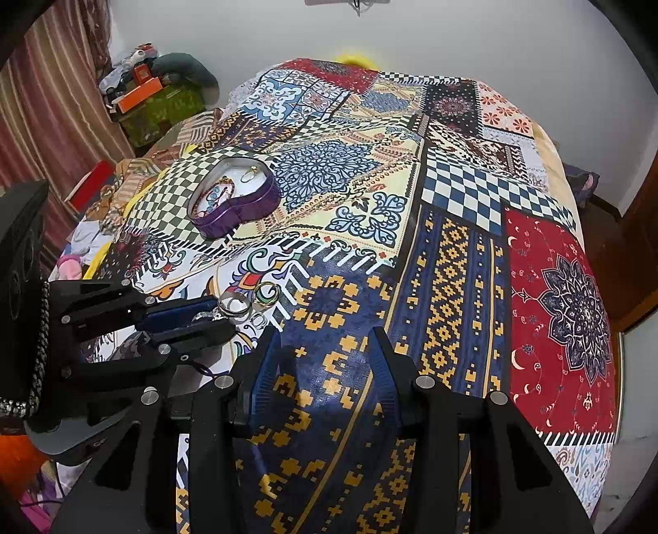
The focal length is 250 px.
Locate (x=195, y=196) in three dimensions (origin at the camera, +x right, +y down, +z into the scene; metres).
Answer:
(-0.145, -0.087, 0.260)

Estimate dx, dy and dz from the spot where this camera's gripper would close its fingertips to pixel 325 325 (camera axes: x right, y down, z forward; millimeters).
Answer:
(2, -6, 15)

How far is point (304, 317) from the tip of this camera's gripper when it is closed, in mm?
27

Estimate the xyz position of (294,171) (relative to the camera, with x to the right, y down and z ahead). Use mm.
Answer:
(-30, -114, 275)

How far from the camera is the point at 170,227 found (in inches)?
10.99

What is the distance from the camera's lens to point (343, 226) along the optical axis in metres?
0.185

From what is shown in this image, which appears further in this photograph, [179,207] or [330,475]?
[179,207]

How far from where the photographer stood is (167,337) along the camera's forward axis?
0.398 ft

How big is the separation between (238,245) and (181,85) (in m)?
1.648

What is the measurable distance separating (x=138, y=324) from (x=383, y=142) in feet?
1.011

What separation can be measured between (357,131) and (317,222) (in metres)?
0.212

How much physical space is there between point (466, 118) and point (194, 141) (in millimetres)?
946

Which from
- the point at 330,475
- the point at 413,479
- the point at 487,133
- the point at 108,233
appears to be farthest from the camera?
the point at 108,233

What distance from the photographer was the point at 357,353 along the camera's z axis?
0.428ft

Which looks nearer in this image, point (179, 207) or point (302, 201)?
point (302, 201)

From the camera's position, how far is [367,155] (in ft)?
0.869

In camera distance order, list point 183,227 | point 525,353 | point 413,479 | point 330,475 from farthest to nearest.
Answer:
point 183,227 > point 525,353 > point 330,475 > point 413,479

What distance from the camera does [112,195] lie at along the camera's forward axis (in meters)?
0.664

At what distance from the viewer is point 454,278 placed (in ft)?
0.546

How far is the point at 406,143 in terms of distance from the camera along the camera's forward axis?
0.833 feet

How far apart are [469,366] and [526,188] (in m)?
0.232

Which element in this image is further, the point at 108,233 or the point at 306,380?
the point at 108,233

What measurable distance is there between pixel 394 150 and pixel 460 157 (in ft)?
0.383

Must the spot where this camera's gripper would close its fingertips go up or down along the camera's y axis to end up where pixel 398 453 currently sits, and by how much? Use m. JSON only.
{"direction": "down", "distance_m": 0.049}

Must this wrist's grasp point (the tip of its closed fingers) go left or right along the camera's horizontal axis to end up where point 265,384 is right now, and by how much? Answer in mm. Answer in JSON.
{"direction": "left", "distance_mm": 21}

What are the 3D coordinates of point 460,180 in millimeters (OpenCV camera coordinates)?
(138, -90, 212)

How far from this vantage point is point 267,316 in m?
0.157
